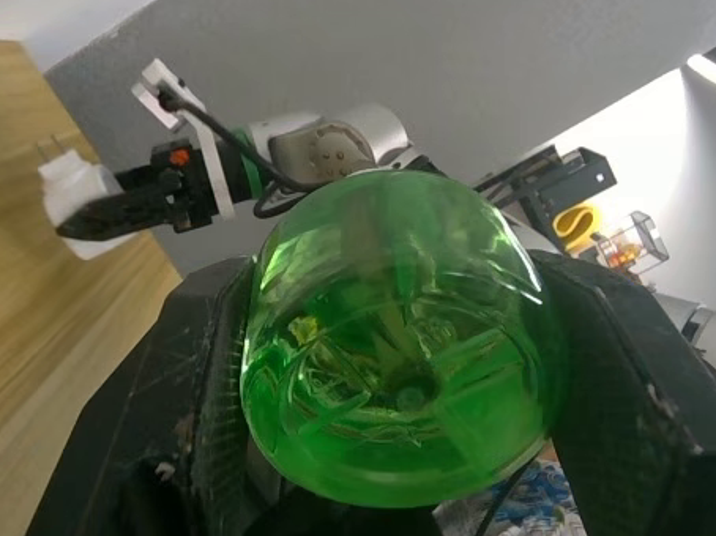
[request] How wide is the green liquid bottle seen at (406, 355) where the fingers would close on it? Report lengths in centimetres. Roughly is fine.
[reply] 4cm
